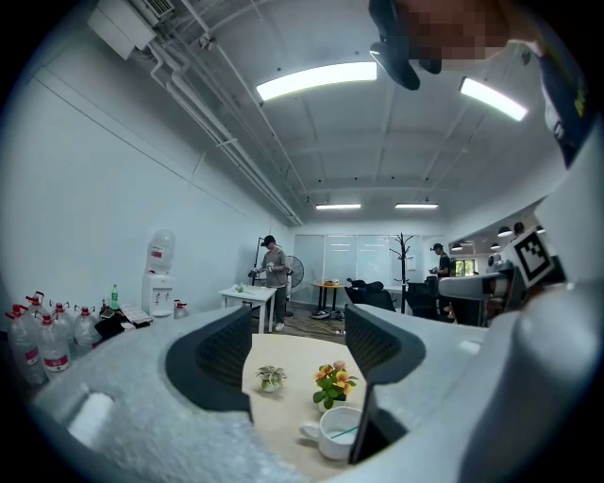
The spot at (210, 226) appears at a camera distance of 6.8 feet.
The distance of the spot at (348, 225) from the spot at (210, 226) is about 13.5 feet.
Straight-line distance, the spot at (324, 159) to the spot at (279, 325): 12.5 feet.
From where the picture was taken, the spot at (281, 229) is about 15.4 feet away.
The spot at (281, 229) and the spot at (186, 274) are 10.8 feet apart.
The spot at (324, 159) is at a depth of 10.7 feet.
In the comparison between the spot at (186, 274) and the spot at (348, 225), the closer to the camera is the spot at (186, 274).
